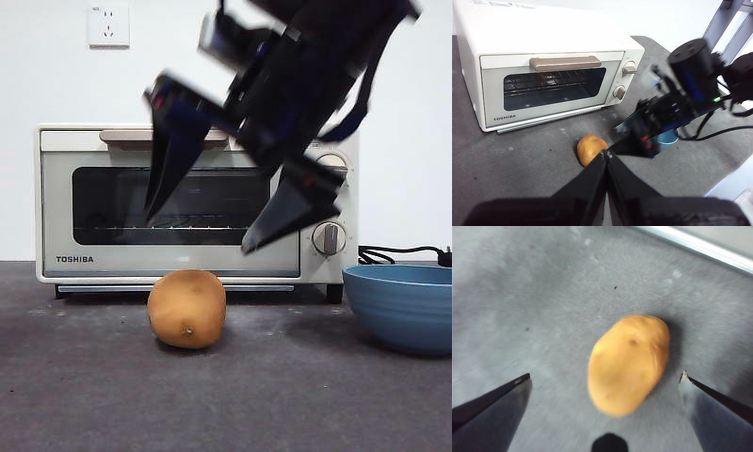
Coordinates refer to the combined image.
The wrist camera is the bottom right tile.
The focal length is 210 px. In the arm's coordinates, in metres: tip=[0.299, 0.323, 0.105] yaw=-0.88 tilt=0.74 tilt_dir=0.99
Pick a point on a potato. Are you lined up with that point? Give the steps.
Potato: at (629, 362)
Going straight down, the gripper lands at: (617, 386)
Error right in the image ≈ 0.010 m
Error up in the image ≈ 0.017 m
Image right, in the arm's axes = (cos(yaw), sin(yaw)) = (cos(-0.88), sin(-0.88)) = (0.637, -0.771)
Image up, in the arm's axes = (-sin(yaw), cos(yaw)) = (0.771, 0.637)
Move = error right · image right + error up · image up = 0.010 · (0.637, -0.771) + 0.017 · (0.771, 0.637) = (0.019, 0.003) m
Target = tip + move = (0.299, 0.323) + (0.019, 0.003) = (0.318, 0.326) m
Distance to move = √(0.019² + 0.003²) = 0.019 m
Lined up (within 0.02 m)? 0.019 < 0.02, so yes
